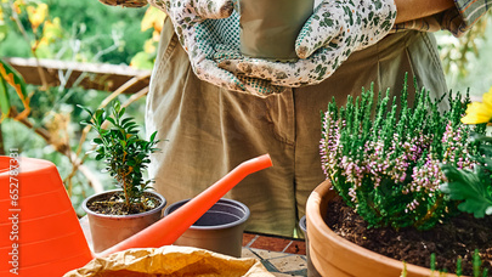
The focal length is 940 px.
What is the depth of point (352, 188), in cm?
96.8
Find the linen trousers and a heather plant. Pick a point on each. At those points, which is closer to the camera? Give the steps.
Linen trousers: at (265, 125), depth ≈ 141.0 cm
Heather plant: at (395, 156), depth ≈ 95.4 cm
Depths: 95.4 < 141.0
Closer to the camera: heather plant
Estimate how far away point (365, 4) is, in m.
1.183
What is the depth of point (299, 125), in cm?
139.2
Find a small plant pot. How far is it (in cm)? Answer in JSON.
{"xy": [273, 16], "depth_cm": 111.0}
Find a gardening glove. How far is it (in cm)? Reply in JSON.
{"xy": [328, 30], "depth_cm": 112.0}
